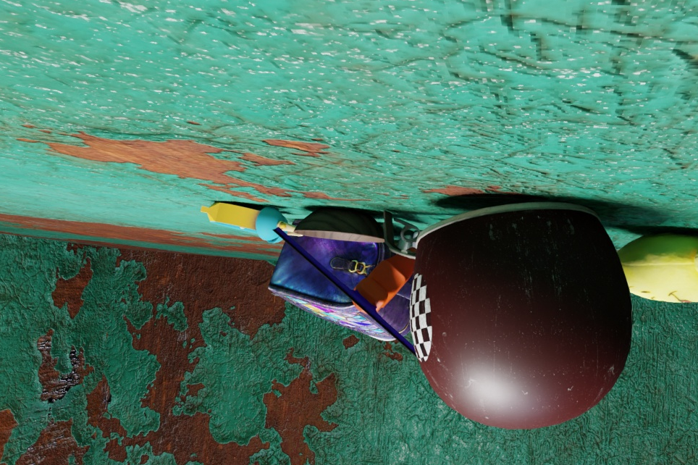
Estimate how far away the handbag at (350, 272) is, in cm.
101.8
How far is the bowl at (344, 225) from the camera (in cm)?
83.9
